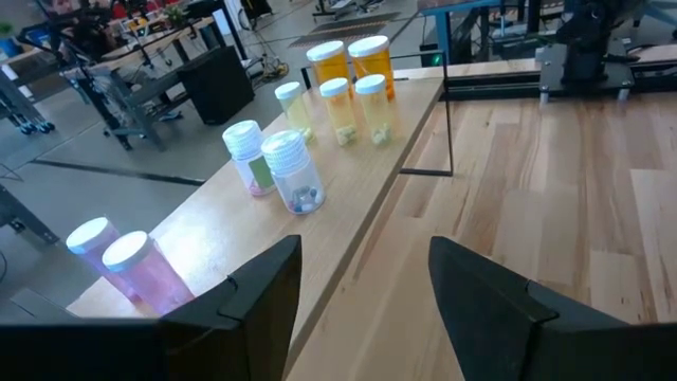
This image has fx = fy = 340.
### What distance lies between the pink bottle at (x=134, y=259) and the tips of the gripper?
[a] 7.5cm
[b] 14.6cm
b

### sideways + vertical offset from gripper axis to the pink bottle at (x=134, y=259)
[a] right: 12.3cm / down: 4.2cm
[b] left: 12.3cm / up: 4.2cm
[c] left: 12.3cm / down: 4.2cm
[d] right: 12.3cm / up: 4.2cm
c

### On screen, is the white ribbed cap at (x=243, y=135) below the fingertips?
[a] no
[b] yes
a

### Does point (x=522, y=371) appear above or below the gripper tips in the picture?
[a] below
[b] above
a

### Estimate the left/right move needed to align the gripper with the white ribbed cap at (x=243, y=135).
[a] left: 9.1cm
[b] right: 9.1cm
a

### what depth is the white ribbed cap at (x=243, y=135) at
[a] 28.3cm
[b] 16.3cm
a

